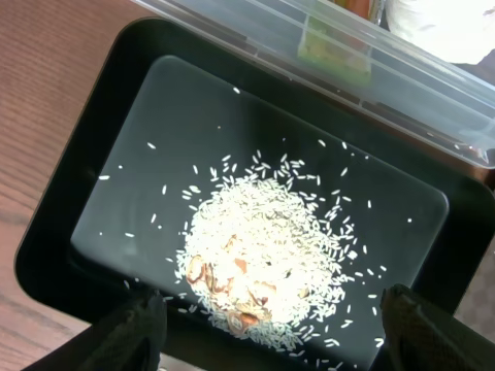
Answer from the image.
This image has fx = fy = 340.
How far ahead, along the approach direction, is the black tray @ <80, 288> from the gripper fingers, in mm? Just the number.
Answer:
102
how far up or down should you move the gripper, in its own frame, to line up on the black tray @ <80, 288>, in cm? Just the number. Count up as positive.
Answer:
-9.1
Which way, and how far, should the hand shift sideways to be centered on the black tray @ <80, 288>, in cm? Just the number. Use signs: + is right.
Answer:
-12.9
